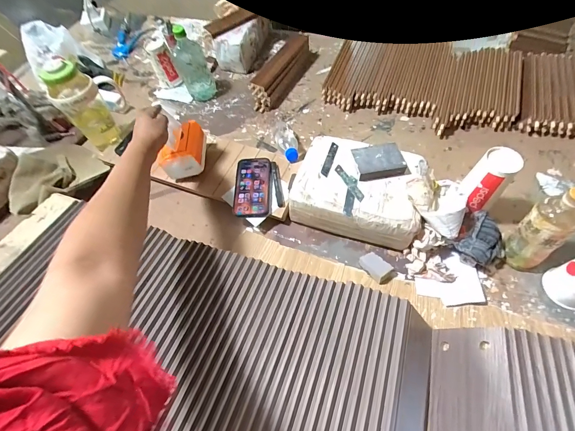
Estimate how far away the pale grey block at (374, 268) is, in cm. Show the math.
Edges: (361, 256), (387, 280)
Physical span across the view ~ 7.1 cm
Span in pixels = sqrt((387 - 361)**2 + (280 - 256)**2) = 35 px
Focal length ~ 310 px
Distance from the camera = focal length * physical span / span in pixels = 310 * 7.1 / 35 = 62.9 cm
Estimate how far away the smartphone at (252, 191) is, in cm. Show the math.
Edges: (253, 158), (251, 217)
Physical span across the view ~ 13.5 cm
Span in pixels = sqrt((253 - 251)**2 + (217 - 158)**2) = 59 px
Distance from the camera = focal length * physical span / span in pixels = 310 * 13.5 / 59 = 70.9 cm
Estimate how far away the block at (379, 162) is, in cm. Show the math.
Edges: (357, 165), (403, 157)
Physical span across the view ~ 9.7 cm
Span in pixels = sqrt((403 - 357)**2 + (165 - 157)**2) = 47 px
Distance from the camera = focal length * physical span / span in pixels = 310 * 9.7 / 47 = 64.0 cm
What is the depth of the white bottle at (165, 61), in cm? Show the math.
Edges: (152, 40), (173, 87)
Physical span across the view ~ 15.7 cm
Span in pixels = sqrt((173 - 152)**2 + (87 - 40)**2) = 51 px
Distance from the camera = focal length * physical span / span in pixels = 310 * 15.7 / 51 = 95.4 cm
